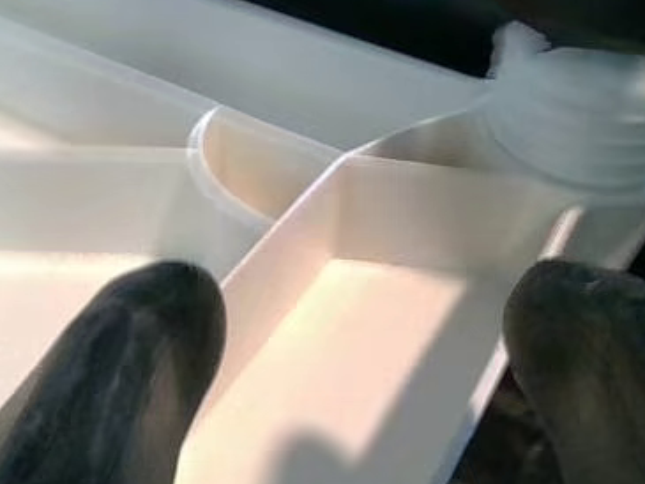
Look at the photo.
The distance from the camera to the point at x=212, y=304 is 9.9cm.
The point at x=327, y=179 is at a depth of 17.2cm.
As far as I can tell, the leg socket at pixel x=596, y=122 is 15.0cm from the camera.
The depth of the point at x=131, y=207 is 17.8cm.
The extra depth of the point at x=191, y=105 over the point at x=99, y=354 is 13.7cm.
From where the picture was taken, the point at x=285, y=322 is about 17.0cm away.
